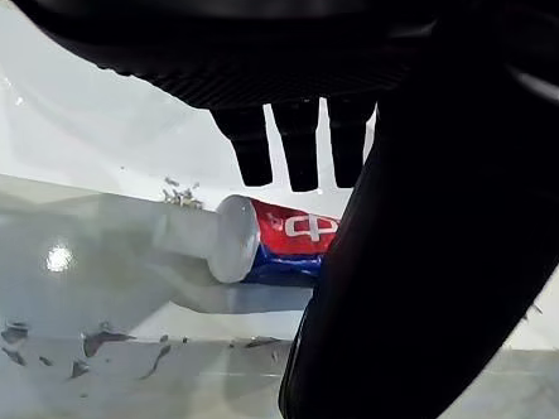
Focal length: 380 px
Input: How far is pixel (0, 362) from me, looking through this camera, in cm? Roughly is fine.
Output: 13 cm.
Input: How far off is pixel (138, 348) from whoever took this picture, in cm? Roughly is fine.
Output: 14 cm.
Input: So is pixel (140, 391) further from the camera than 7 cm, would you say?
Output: Yep.
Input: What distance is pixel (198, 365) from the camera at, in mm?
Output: 147 mm.
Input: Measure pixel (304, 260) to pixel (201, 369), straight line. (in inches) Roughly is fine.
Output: 2 in.
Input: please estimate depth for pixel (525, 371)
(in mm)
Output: 212 mm.
